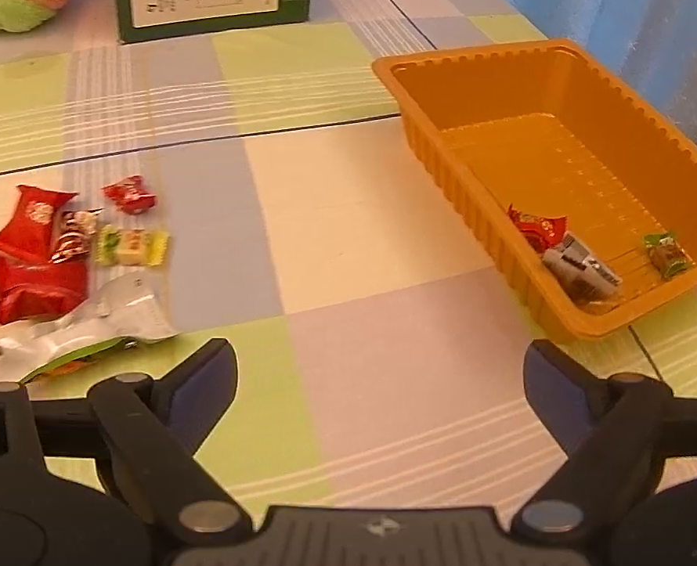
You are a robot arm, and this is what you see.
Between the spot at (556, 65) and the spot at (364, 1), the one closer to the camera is the spot at (556, 65).
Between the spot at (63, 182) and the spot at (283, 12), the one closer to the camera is the spot at (63, 182).
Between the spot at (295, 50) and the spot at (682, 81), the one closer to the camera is the spot at (295, 50).
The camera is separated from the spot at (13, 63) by 19.3 inches.
